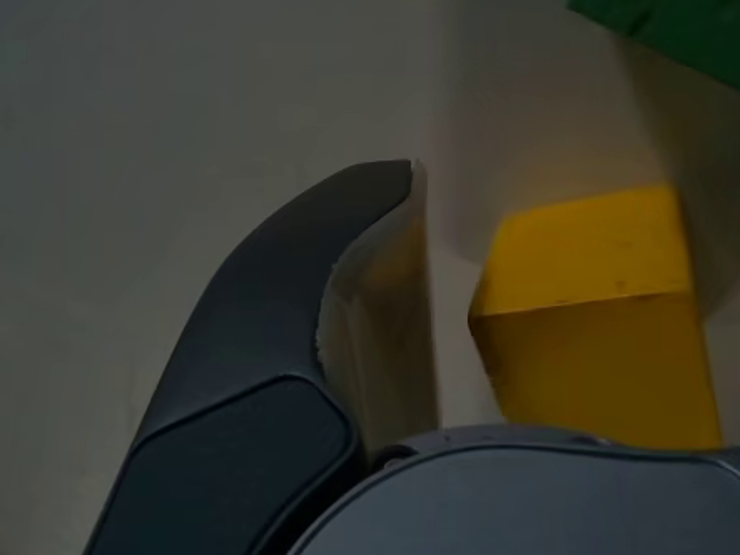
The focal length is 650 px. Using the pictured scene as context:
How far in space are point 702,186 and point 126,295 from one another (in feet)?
0.555

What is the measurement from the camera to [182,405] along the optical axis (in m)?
0.075

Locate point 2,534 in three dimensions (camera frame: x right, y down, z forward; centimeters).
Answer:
(-17.7, 12.3, 33.6)

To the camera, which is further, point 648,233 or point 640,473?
point 648,233

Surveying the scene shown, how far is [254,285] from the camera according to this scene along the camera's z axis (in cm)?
8.8

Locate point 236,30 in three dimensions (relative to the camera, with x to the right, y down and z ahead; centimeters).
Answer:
(-3.1, -5.7, 14.9)

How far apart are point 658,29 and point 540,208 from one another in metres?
0.060

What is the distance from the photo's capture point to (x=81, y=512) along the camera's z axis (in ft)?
0.984

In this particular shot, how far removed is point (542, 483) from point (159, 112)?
0.473ft

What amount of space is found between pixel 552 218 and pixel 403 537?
98 mm

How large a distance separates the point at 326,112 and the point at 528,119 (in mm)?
47

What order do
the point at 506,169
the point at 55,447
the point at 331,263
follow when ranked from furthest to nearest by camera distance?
the point at 55,447, the point at 506,169, the point at 331,263

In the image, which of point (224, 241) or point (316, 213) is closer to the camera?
point (316, 213)

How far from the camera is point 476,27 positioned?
13.0 centimetres

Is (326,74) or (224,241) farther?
(224,241)

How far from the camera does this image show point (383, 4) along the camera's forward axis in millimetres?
134

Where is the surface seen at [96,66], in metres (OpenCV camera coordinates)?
(-0.070, -0.054, 0.168)

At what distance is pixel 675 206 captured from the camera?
12.7cm

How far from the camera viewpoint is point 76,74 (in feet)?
0.562

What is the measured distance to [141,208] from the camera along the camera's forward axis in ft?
0.622

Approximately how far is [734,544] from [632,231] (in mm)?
81

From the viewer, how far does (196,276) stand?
0.197 m

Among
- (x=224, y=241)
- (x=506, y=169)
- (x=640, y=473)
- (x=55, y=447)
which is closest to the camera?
(x=640, y=473)
